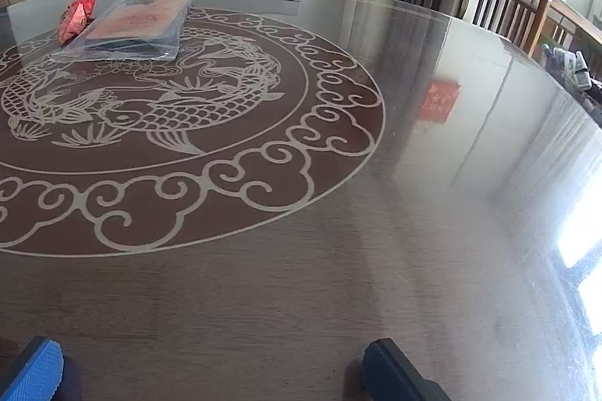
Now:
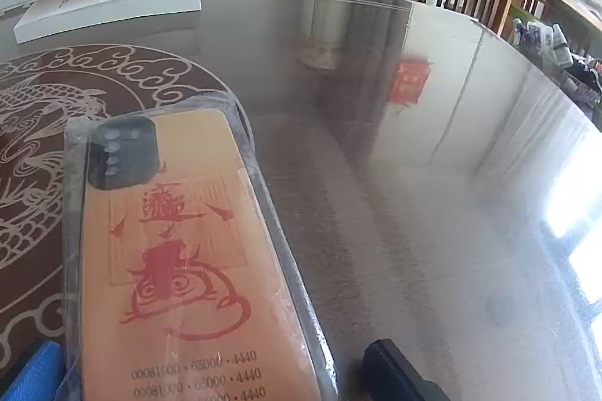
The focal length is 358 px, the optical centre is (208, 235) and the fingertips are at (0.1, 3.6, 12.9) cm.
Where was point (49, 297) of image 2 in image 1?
[269, 142]
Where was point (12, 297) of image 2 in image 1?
[233, 140]
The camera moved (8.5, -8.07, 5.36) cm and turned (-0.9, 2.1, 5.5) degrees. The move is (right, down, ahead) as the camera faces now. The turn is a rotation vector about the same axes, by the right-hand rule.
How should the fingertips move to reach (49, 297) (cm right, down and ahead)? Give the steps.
Match in image 1: (269, 142)
Lens distortion: too large to triangulate
Depth by eye ≈ 13.3 cm
Right of the camera ≈ -6.4 cm
Down from the camera ≈ 2.5 cm
From the fingertips = (right, down, depth) − fingertips = (-6.4, 2.5, 13.3) − (0.1, 3.6, 12.9) = (-6.5, -1.1, 0.4) cm
Would closing now pinch that exact spot? no
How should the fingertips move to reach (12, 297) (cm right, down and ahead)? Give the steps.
Match in image 1: (233, 140)
Lens distortion: too large to triangulate
Depth by eye ≈ 13.3 cm
Right of the camera ≈ -8.3 cm
Down from the camera ≈ 2.6 cm
From the fingertips = (right, down, depth) − fingertips = (-8.3, 2.6, 13.3) − (0.1, 3.6, 12.9) = (-8.4, -1.0, 0.4) cm
Would closing now pinch that exact spot? no
